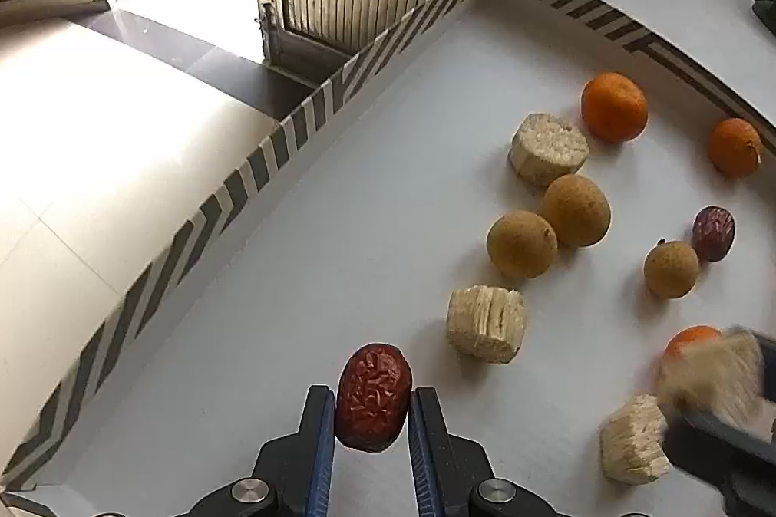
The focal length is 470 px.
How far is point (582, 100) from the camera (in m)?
0.196
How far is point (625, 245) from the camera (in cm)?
18.2
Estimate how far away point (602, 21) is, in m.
0.205
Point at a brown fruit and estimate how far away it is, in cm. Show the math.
Pixel: (521, 245)
Edge pixels: (521, 210), (521, 278)
Size in pixels = 278 - 210 = 68 px
Real size ~ 2.4 cm
Depth = focal length * real size / size in pixels = 470 * 2.4 / 68 = 16.6 cm
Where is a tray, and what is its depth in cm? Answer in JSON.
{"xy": [389, 176], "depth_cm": 18.5}
